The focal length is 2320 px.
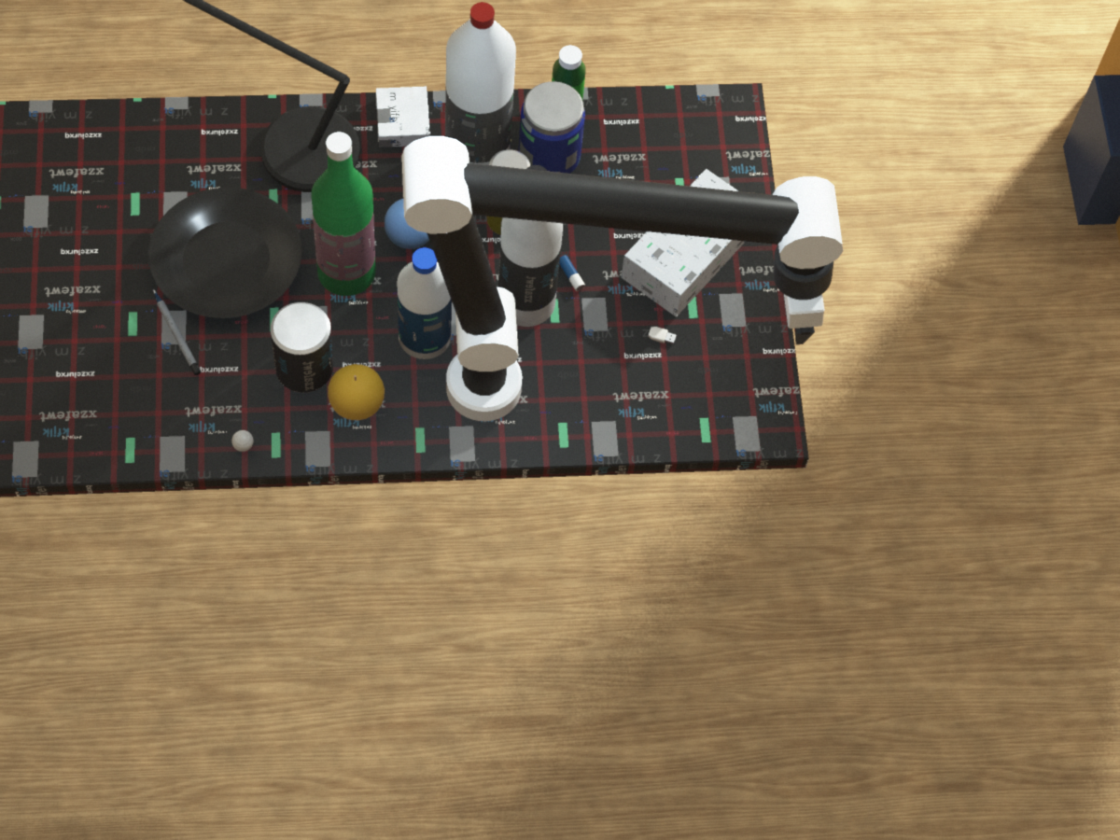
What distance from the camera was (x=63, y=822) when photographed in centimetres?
356.5

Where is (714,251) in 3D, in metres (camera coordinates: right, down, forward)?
(0.201, -0.219, 3.021)

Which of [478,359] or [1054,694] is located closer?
[478,359]

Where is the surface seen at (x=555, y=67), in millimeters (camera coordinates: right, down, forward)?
(-6, -471, 3109)

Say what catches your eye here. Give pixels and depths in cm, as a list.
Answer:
- pen (177, 335): 297.9 cm
- ball (242, 441): 289.9 cm

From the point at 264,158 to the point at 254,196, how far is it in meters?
0.064

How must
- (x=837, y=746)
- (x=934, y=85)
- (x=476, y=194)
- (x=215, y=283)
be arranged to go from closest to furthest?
(x=476, y=194), (x=215, y=283), (x=837, y=746), (x=934, y=85)

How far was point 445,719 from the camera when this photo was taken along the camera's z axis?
12.049ft

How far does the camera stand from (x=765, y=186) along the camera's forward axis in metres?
3.139

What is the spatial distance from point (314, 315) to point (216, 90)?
1417mm

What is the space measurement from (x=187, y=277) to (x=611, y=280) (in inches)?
21.83

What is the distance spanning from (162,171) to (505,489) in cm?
98.3

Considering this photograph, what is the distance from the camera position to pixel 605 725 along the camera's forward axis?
3681 millimetres

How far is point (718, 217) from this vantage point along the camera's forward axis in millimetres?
2612

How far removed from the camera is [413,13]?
428.8cm

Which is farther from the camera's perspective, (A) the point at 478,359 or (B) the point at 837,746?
(B) the point at 837,746

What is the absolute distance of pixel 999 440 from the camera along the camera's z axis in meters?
3.948

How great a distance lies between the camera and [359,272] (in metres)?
2.985
